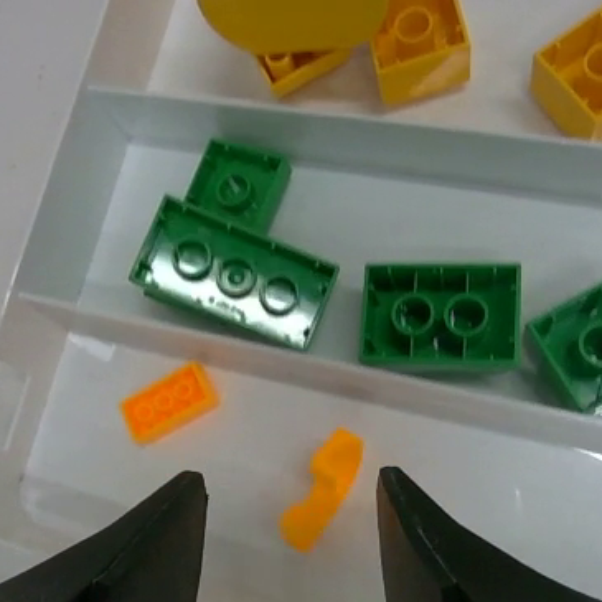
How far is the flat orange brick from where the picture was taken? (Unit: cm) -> 22.5 cm
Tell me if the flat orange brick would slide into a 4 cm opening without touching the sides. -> yes
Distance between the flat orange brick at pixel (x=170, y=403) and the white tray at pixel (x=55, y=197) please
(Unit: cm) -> 8.4 cm
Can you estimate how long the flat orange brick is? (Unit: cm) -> 3.5 cm
